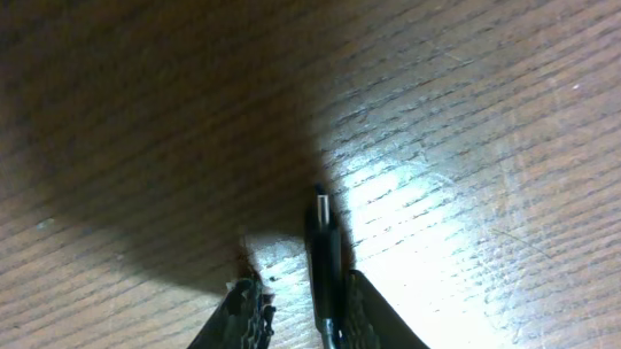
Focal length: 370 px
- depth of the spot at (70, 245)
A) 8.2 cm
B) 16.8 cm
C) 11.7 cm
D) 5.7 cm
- A)
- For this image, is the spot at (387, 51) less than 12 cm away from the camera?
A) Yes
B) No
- A)
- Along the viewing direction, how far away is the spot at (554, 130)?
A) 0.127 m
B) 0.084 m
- B)
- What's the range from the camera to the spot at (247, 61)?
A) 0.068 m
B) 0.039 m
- A)
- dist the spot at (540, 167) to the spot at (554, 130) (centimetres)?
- 0.9 cm
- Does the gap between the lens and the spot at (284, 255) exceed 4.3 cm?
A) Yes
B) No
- A)
